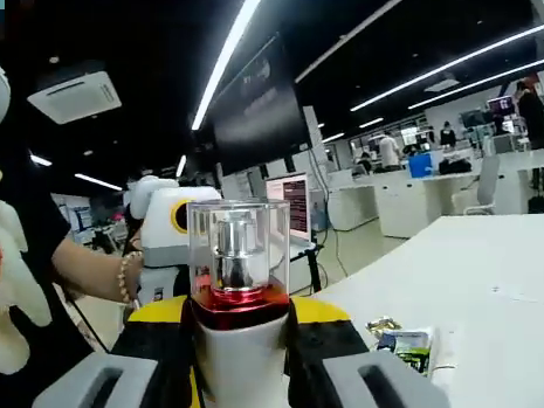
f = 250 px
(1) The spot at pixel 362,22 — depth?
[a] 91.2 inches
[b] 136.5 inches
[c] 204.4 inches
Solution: a
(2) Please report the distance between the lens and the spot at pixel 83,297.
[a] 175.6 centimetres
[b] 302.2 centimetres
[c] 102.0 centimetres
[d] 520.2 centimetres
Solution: b
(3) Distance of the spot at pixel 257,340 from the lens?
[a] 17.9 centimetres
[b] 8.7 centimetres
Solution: b
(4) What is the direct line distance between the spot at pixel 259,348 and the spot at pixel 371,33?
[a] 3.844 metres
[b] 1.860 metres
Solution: a
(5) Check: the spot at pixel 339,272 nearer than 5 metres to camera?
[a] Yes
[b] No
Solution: a
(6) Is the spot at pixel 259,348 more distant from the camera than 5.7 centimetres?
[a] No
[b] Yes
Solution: b
